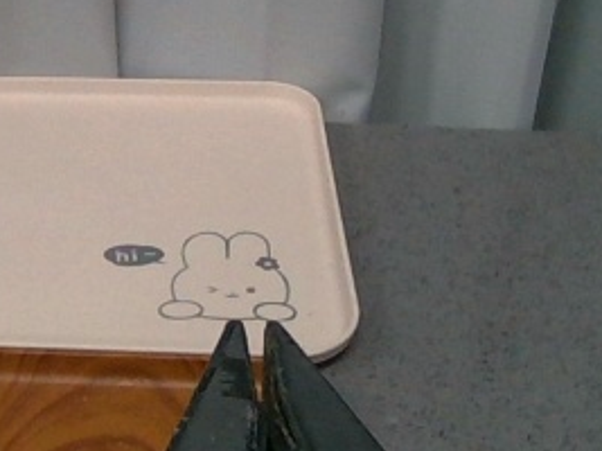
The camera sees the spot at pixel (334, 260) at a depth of 494 mm.
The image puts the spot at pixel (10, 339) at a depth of 428 mm.
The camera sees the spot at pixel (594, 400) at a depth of 436 mm.
